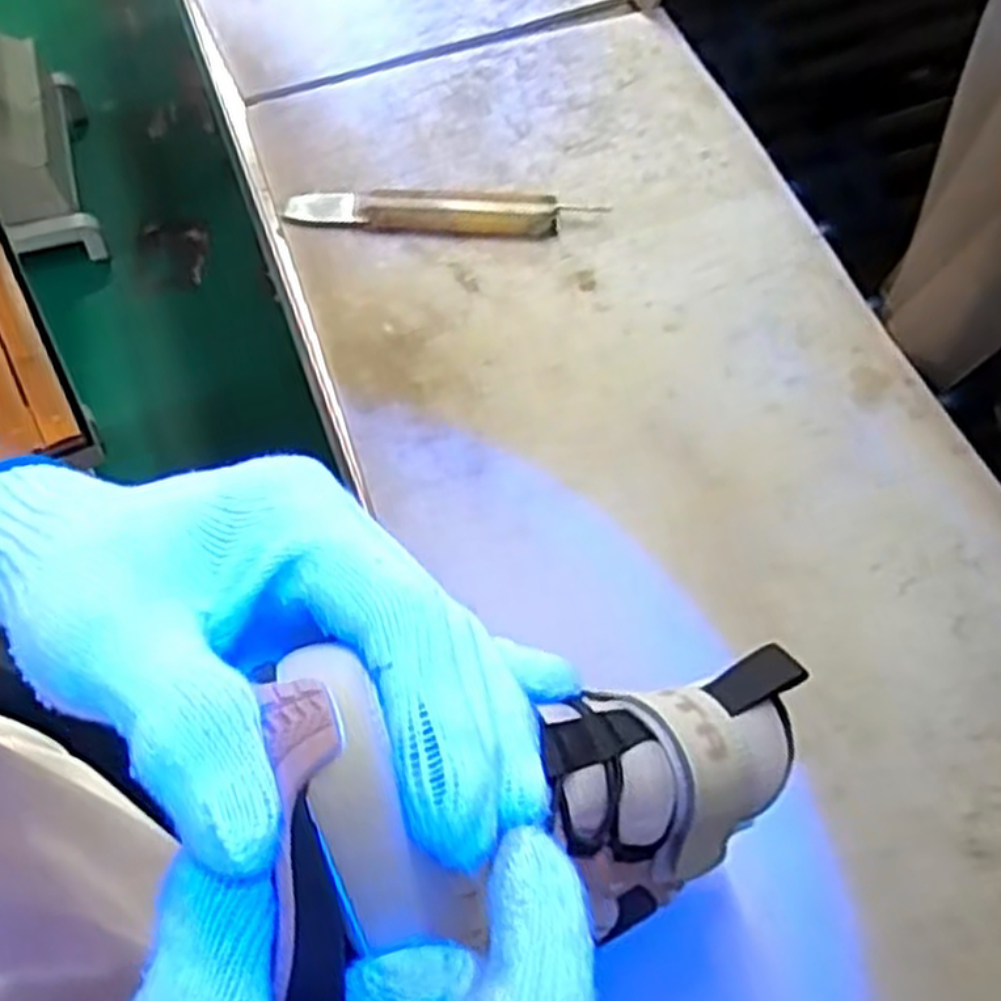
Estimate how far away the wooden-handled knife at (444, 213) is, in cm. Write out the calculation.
Edges: (279, 213), (602, 219)
True size across the view ≈ 19.1 cm
Apparent size = sqrt((602 - 279)^2 + (219 - 213)^2) = 323 px
Focal length ≈ 960 px
Depth = focal length * true size / apparent size = 960 * 19.1 / 323 = 56.8 cm
